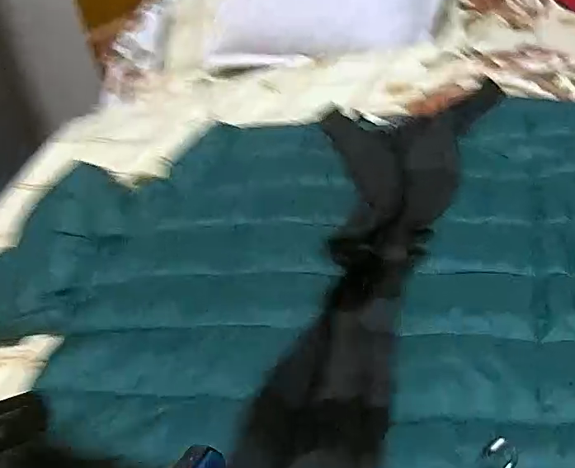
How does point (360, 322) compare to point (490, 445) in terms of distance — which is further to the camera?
point (360, 322)

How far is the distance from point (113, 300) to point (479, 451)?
0.25 m

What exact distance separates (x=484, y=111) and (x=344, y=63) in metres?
0.36

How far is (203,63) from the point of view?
2.886 ft

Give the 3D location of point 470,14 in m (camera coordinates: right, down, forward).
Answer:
(0.317, -0.429, 0.862)

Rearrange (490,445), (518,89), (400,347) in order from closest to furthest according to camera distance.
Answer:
(490,445), (400,347), (518,89)

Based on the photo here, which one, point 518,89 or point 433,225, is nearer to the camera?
point 433,225

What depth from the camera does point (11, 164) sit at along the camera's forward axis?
4.756ft

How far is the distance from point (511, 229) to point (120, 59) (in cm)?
95.8

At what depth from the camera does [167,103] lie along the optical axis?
0.80 metres

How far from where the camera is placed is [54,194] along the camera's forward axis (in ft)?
1.44

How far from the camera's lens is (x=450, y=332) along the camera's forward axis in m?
0.22

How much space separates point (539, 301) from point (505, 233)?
0.201 feet

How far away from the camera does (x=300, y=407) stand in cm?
21.1

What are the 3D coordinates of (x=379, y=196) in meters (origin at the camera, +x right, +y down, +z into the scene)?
(0.058, -0.024, 0.322)

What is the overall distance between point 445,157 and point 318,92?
1.047 feet

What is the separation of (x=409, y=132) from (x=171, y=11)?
0.80 m

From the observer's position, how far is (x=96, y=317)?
0.32m

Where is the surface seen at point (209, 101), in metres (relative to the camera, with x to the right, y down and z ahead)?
(-0.121, -0.191, 0.724)

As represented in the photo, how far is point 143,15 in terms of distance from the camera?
1.01m

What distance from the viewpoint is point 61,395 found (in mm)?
275

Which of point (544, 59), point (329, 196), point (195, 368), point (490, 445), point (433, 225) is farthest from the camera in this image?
point (544, 59)

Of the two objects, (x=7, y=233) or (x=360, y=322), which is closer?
(x=360, y=322)
